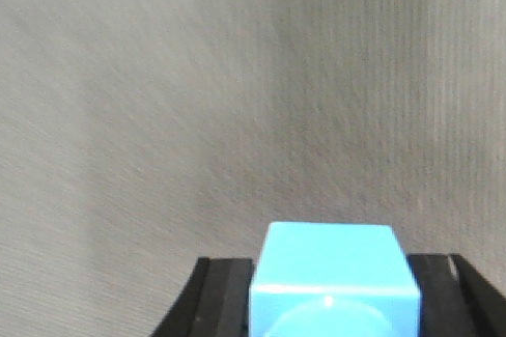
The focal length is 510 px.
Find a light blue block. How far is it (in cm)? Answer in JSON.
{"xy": [328, 260], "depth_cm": 10.0}
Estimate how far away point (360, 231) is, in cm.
11.5
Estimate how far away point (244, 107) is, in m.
0.172
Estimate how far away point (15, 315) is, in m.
0.173
